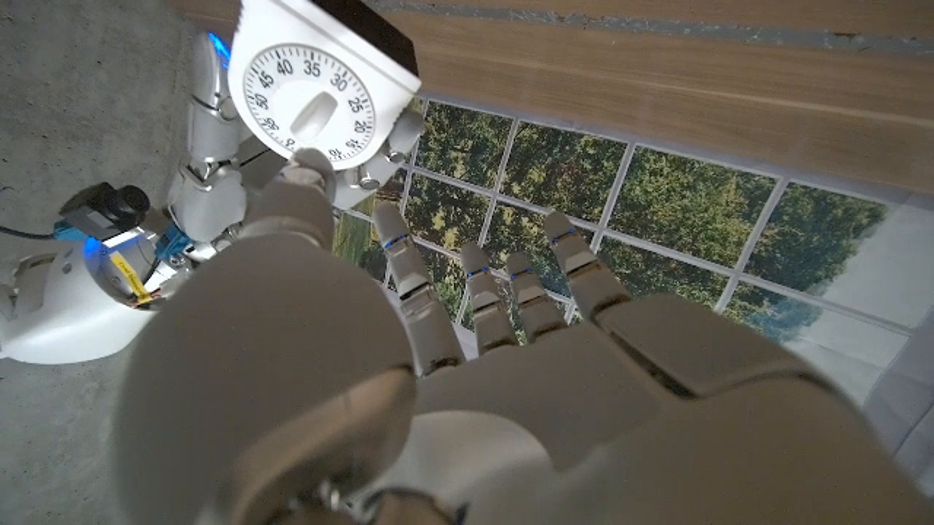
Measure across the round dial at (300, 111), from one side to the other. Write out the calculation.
True size: about 5.6 cm
Edge pixels: (272, 140), (345, 67)
Size in pixels = sqrt((345 - 272)^2 + (140 - 67)^2) = 103 px
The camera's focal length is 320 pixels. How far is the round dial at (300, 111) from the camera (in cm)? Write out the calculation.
Depth = focal length * true size / size in pixels = 320 * 5.6 / 103 = 17.4 cm
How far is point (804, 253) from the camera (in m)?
0.46
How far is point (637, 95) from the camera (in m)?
0.39
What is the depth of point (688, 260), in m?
0.51
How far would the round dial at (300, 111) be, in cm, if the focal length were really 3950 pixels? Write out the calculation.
Depth = focal length * true size / size in pixels = 3950 * 5.6 / 103 = 214.8 cm
